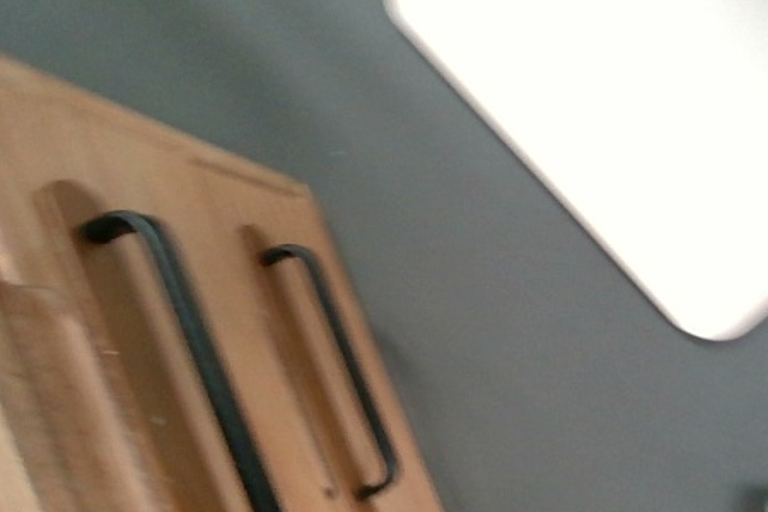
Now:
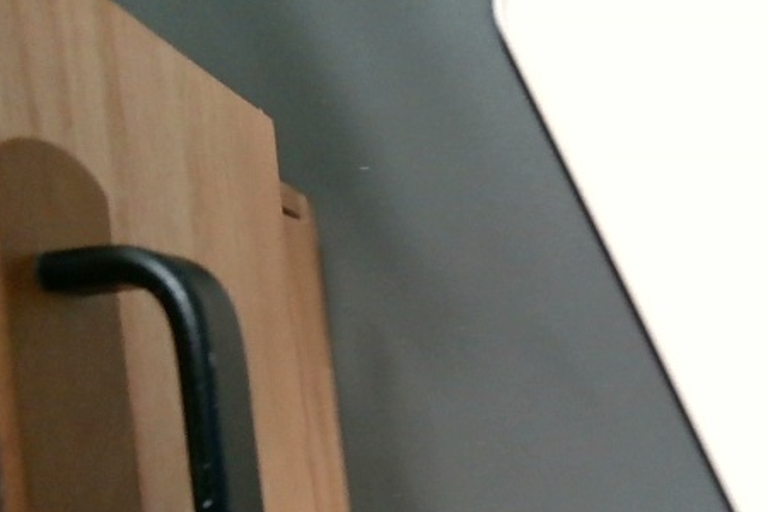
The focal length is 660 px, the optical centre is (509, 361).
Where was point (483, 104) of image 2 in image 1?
[405, 77]
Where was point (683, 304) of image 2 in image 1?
[587, 175]
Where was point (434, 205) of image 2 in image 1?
[391, 160]
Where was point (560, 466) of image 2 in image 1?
[534, 320]
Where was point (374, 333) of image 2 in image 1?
[375, 266]
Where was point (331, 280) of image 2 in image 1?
[334, 237]
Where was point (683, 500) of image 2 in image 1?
[629, 317]
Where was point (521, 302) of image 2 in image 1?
[472, 210]
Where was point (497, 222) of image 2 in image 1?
[439, 158]
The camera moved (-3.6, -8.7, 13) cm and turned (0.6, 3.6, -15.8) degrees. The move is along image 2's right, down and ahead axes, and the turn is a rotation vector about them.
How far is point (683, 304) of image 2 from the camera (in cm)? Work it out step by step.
Same point in image 1: (587, 175)
Lens distortion: small
Without the rotation = (587, 175) rotated by (-0.6, -3.6, 15.8) degrees = (592, 206)
Parallax in y = 206 − 304 = -98 px
Pixels from centre = 206 − 361 = -155 px
Depth = (focal length × move down − pixels from centre × move ahead) / parallax = (660 × (-8.7) − (-155) × 13) / (-98) = (-5742 − (-2015)) / (-98) = -3727 / (-98) = 38.0 cm
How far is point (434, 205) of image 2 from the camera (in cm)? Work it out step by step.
Same point in image 1: (391, 160)
Lens distortion: small
Without the rotation = (391, 160) rotated by (-0.6, -3.6, 15.8) degrees = (408, 135)
Parallax in y = 135 − 205 = -70 px
Pixels from centre = 135 − 361 = -226 px
Depth = (focal length × move down − pixels from centre × move ahead) / parallax = (660 × (-8.7) − (-226) × 13) / (-70) = (-5742 − (-2938)) / (-70) = -2804 / (-70) = 40.1 cm
